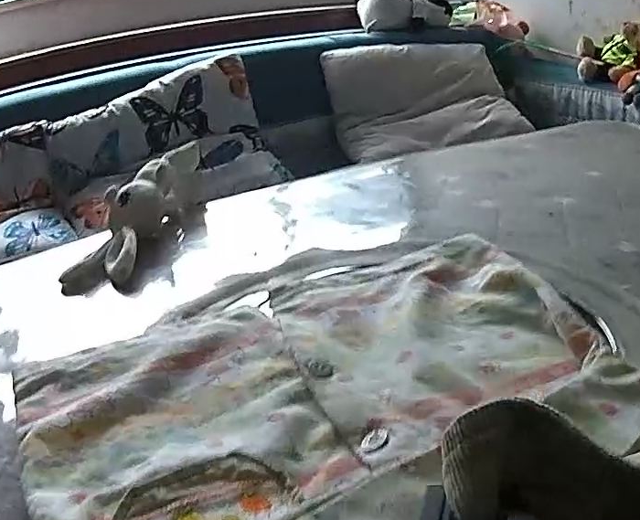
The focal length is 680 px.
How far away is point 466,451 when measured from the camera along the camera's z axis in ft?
0.45

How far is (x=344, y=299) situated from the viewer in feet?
1.41

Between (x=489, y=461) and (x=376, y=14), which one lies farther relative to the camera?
(x=376, y=14)

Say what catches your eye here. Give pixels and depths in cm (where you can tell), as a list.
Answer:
- quilted table [562, 206]: 57.2 cm
- olive ribbed garment [599, 453]
- patterned shirt [335, 388]: 33.5 cm
- plush rabbit [141, 216]: 56.3 cm

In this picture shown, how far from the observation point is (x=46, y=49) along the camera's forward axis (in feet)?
6.46

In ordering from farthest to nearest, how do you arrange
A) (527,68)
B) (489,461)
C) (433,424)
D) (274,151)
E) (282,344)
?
1. (527,68)
2. (274,151)
3. (282,344)
4. (433,424)
5. (489,461)

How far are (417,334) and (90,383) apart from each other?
0.19 m

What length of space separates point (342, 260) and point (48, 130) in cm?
140.6

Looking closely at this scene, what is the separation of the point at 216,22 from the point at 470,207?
1890 millimetres

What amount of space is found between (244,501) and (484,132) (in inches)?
72.91

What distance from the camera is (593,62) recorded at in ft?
6.52

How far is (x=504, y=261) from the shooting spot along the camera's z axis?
441 mm

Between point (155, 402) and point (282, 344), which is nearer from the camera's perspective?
point (155, 402)

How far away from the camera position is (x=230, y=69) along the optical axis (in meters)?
1.87

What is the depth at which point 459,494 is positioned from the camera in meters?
0.13

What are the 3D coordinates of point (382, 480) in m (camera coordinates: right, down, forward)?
(0.022, 0.081, 0.241)

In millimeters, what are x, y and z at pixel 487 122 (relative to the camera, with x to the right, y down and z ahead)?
(497, -428, 2001)

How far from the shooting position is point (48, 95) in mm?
1713
